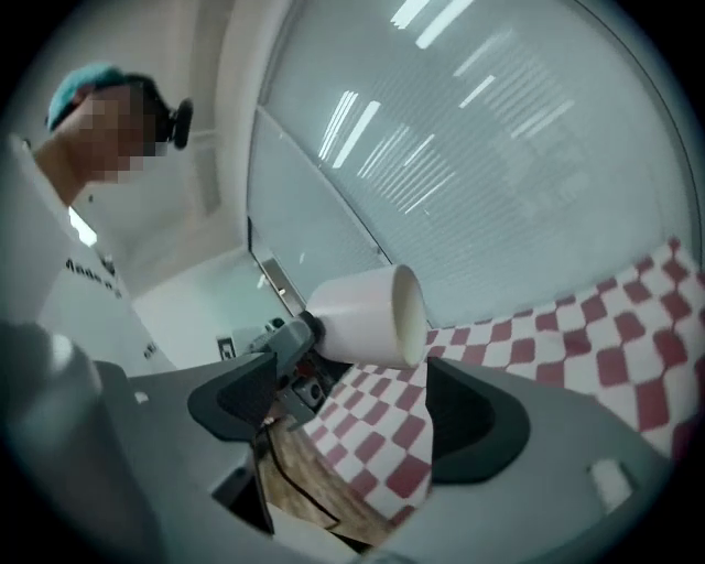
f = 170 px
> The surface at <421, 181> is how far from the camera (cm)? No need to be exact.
46
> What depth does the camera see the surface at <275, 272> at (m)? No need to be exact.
2.50
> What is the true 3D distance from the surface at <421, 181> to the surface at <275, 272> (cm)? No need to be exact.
249
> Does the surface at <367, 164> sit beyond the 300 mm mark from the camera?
Yes
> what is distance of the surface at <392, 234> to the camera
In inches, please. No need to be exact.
25
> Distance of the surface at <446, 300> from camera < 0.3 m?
No
